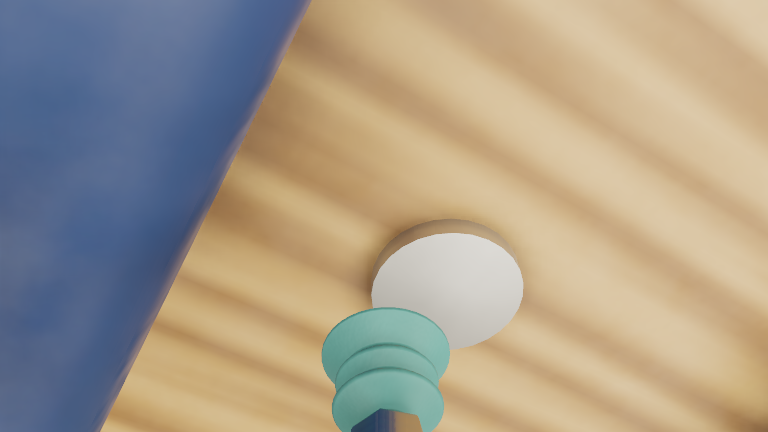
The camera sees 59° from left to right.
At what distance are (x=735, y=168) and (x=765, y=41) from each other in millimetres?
64

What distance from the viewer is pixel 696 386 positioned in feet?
1.385

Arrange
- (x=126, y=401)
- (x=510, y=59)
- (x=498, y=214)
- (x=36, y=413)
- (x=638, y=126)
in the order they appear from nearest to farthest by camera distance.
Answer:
(x=36, y=413), (x=510, y=59), (x=638, y=126), (x=498, y=214), (x=126, y=401)

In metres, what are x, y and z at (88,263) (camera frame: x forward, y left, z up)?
(0.138, 0.060, -0.010)

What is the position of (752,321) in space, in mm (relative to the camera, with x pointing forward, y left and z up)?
(393, -212, -61)

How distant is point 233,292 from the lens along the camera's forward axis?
37.0 centimetres

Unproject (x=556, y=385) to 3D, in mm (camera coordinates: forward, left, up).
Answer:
(418, -106, -104)

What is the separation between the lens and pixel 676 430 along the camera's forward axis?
1.459 ft

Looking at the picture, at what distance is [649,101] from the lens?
315 millimetres

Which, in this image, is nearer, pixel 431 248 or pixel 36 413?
pixel 36 413

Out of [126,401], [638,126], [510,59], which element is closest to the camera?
[510,59]

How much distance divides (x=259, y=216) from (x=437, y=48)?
0.400 feet

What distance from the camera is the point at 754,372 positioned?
1.368 ft

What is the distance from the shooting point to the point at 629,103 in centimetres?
31.6

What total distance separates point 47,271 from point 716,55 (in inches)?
11.22

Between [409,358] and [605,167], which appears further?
[605,167]

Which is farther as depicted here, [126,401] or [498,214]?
[126,401]

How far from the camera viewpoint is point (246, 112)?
0.459 feet

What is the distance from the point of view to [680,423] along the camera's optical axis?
441mm

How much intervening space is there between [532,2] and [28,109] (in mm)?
224

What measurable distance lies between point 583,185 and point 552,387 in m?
0.144

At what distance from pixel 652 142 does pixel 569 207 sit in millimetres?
50

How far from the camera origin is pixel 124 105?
0.118 m
